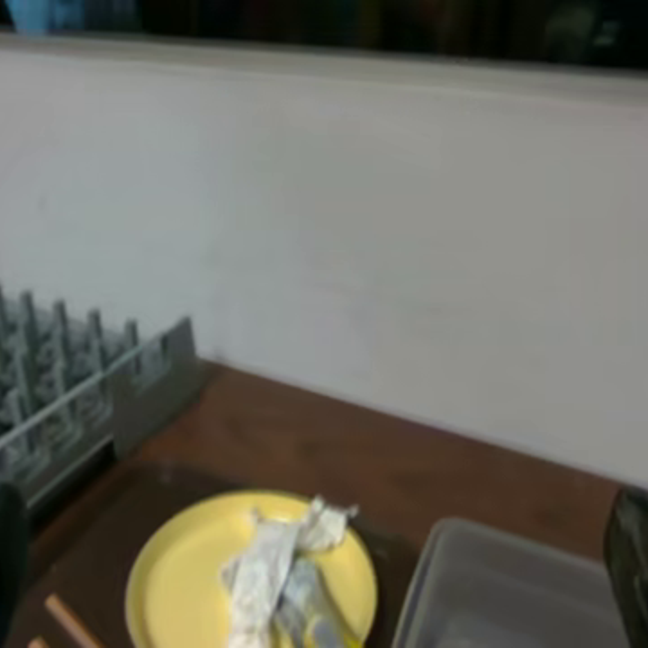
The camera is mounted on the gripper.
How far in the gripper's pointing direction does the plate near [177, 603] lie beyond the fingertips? About 23.9 cm.
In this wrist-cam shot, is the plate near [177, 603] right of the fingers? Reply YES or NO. NO.
